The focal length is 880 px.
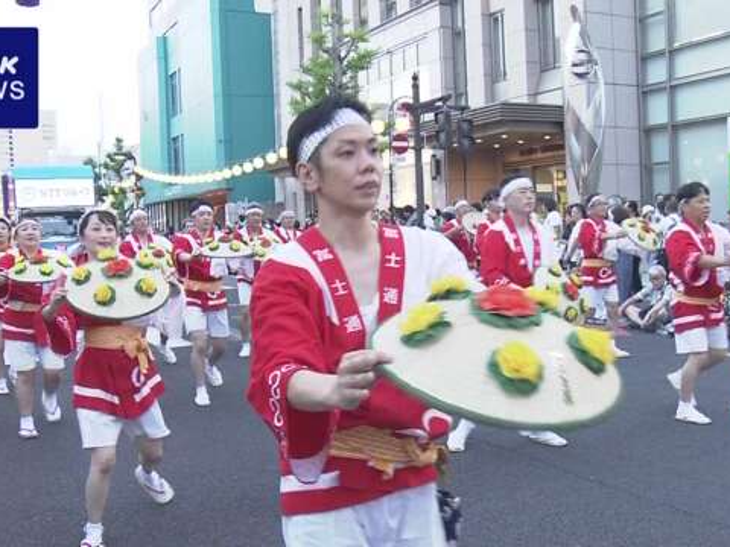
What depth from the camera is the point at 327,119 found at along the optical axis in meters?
2.45

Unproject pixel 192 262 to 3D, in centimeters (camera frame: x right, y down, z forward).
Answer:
(-189, -12, 969)

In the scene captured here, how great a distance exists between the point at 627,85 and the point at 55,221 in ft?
54.8

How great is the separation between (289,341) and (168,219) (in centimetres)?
6527

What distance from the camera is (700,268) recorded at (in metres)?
6.40

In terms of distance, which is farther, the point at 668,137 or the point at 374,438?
the point at 668,137

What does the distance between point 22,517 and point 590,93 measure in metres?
18.4

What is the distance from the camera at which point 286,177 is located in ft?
132

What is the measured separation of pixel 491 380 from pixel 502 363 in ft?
0.13

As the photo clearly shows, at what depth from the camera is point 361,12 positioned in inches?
1351

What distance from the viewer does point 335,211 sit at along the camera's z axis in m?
2.50

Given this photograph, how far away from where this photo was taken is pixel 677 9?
21967 millimetres

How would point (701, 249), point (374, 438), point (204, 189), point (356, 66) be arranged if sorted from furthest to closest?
point (204, 189) > point (356, 66) > point (701, 249) > point (374, 438)

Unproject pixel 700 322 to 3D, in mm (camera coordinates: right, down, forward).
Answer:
(2684, 396, 7008)

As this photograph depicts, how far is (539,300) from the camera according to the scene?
82.3 inches

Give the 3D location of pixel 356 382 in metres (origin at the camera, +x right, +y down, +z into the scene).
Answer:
(-0.02, 0.22, 1.80)

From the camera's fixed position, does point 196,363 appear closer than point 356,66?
Yes

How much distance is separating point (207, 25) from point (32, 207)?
26636 mm

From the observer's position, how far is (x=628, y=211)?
1428cm

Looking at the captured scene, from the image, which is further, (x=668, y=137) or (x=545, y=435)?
(x=668, y=137)

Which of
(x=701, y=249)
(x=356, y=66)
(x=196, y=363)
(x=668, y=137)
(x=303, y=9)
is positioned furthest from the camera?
(x=303, y=9)

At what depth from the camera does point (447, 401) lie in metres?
1.72

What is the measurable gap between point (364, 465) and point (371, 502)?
0.12 m
